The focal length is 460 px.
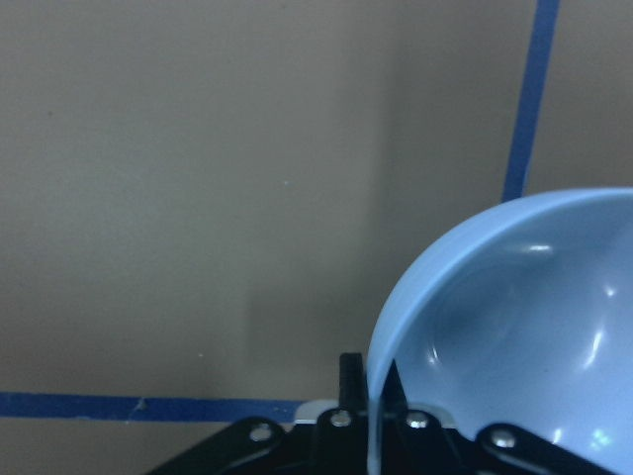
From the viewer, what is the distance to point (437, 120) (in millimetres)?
190

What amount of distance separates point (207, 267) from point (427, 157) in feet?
0.331

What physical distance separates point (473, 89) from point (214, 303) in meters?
0.138

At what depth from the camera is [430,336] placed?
191mm

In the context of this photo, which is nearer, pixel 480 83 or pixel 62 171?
pixel 62 171

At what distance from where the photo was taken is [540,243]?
18.3 cm

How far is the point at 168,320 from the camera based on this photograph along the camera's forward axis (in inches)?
7.19

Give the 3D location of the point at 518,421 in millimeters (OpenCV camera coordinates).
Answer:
(83, 75, 189)

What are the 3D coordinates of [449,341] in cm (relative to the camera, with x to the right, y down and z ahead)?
(5.5, 4.3, 19.4)

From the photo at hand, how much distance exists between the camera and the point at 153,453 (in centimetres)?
18.9

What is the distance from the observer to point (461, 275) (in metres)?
0.187

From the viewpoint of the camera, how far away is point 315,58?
7.01 inches

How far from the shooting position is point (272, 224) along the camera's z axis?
18.4 centimetres

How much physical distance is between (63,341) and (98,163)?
2.75 inches

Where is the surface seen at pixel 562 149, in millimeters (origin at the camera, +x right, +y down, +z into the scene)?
(107, -39, 201)

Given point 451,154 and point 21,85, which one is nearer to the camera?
point 21,85

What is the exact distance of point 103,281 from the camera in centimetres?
17.6

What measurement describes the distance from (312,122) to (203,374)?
0.111m

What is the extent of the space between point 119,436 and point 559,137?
8.84 inches

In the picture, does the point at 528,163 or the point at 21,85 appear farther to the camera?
the point at 528,163

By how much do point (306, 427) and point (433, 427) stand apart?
1.28 inches
